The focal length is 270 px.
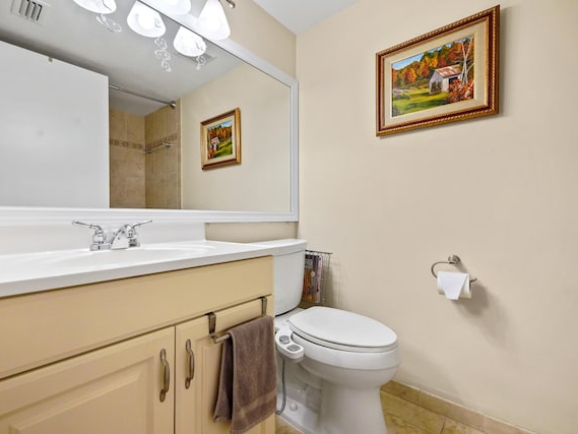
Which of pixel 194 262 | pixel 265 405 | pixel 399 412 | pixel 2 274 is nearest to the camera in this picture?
pixel 2 274

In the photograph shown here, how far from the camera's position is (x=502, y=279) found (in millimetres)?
1192

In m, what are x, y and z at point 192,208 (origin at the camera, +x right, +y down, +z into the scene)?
(-0.46, -0.04, 1.31)

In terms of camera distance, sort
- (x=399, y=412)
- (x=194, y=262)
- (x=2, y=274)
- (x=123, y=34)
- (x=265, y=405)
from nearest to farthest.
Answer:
(x=2, y=274)
(x=194, y=262)
(x=265, y=405)
(x=123, y=34)
(x=399, y=412)

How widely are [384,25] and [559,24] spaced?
0.73 metres

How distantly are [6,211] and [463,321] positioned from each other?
69.4 inches

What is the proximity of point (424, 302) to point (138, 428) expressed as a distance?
1260mm

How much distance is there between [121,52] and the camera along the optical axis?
3.61ft

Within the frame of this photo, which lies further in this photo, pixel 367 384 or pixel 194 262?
pixel 367 384

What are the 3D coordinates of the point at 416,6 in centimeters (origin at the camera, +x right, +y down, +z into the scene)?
(64, -105, 139)

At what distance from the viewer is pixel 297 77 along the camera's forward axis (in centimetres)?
189

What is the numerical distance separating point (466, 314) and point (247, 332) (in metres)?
1.02

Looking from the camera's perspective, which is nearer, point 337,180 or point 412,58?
point 412,58

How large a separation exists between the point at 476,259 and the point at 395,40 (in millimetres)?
1173

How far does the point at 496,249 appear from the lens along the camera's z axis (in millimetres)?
1203

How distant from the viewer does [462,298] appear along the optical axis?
127 cm

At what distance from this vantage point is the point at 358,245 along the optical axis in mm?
1586

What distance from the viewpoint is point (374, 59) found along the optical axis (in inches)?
60.2

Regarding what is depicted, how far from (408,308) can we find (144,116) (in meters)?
1.55

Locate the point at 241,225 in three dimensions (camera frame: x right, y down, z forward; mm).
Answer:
(-270, 46, 1541)

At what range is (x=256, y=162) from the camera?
5.48ft

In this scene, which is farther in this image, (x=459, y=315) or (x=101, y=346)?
(x=459, y=315)

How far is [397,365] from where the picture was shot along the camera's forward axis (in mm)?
1058
